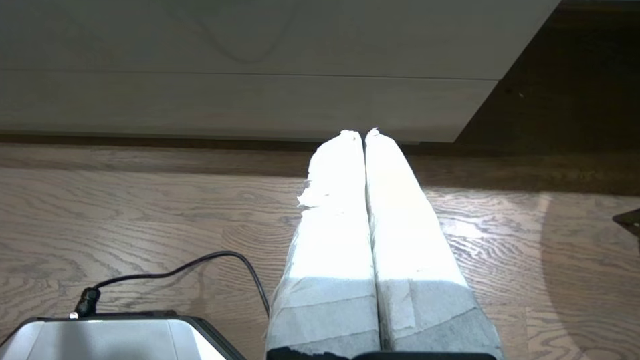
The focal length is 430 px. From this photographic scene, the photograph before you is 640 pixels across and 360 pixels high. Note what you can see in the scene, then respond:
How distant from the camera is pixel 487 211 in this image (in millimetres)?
811

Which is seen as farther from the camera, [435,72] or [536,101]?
[536,101]

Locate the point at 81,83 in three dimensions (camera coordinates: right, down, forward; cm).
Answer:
(-34.3, -13.9, 61.8)

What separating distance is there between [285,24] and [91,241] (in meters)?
0.651

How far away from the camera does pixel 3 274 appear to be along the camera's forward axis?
85.9cm

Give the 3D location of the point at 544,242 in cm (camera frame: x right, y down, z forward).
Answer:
(41.4, 11.5, 79.2)

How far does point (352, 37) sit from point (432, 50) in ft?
0.308

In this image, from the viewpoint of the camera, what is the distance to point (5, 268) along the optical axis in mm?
861

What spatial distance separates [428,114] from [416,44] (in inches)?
7.62

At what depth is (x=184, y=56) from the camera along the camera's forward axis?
529 millimetres

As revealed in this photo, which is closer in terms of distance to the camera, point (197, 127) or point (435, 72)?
point (435, 72)

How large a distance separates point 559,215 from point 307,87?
0.547 m

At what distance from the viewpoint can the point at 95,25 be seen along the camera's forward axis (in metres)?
0.472

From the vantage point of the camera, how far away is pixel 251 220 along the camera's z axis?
33.38 inches

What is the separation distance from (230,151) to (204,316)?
32.3 centimetres

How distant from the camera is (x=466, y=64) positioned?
1.662 ft

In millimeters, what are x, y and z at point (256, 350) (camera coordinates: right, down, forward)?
(-114, 308, 780)

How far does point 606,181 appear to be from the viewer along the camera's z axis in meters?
0.815

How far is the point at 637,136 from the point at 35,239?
47.88 inches

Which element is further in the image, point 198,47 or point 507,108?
point 507,108

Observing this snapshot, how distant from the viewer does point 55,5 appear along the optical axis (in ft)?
1.446
